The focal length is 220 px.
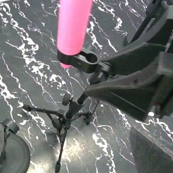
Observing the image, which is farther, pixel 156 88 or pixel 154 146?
pixel 156 88

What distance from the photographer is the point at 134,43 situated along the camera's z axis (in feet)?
0.862

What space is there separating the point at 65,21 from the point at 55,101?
0.337 meters

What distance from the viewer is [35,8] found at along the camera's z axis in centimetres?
70.6

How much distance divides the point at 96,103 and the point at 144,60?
1.049 ft

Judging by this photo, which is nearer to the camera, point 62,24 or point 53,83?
point 62,24

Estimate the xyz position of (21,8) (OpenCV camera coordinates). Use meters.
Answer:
(-0.204, -0.245, 0.689)

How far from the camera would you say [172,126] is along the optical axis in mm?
600

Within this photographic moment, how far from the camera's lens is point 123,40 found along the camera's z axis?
730 millimetres

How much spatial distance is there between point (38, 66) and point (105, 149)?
10.93 inches

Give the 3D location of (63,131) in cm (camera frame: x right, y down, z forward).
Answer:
(-5.5, 10.6, 50.9)

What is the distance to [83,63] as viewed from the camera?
0.277m

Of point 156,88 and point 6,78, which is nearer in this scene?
point 156,88

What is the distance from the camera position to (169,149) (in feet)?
0.329

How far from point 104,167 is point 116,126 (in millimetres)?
111

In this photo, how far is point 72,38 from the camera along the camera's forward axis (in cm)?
24.9

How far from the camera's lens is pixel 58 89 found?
0.567 metres
